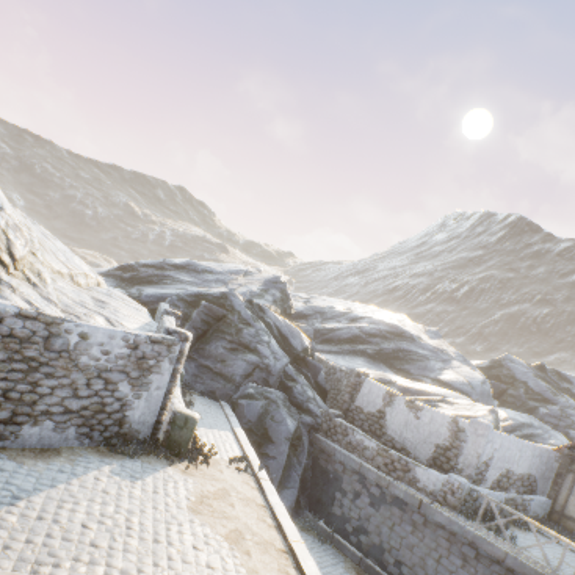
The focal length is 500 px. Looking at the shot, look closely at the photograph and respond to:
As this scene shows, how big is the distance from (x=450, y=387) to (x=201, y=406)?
57.9ft

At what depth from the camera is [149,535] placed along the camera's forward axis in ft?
28.2

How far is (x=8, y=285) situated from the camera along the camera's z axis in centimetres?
1531

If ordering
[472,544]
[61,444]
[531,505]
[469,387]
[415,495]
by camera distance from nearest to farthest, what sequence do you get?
[61,444]
[472,544]
[415,495]
[531,505]
[469,387]

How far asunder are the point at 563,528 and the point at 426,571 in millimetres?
6533

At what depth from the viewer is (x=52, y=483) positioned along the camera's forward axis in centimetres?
928

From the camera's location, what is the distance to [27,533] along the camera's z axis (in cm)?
744

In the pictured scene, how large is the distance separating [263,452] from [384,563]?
20.2 ft

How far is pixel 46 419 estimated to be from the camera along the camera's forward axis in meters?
10.7

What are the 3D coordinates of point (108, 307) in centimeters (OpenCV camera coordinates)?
(-699, 91, 1943)

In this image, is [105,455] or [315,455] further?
[315,455]

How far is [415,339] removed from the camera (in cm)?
3517

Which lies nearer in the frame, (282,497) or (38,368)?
(38,368)

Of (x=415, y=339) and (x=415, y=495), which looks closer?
(x=415, y=495)

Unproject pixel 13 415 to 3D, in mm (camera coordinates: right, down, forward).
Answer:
(-5750, 2736, 10132)

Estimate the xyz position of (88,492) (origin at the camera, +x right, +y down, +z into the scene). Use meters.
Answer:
(-3.92, 4.08, 9.39)

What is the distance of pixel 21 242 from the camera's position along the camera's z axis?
17849mm

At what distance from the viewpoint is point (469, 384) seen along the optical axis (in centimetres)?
3176

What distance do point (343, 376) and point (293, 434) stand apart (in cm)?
385

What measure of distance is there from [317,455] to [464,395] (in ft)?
43.4

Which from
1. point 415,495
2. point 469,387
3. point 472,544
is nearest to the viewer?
point 472,544

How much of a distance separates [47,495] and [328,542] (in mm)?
12813

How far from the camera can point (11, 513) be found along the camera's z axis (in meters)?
7.84
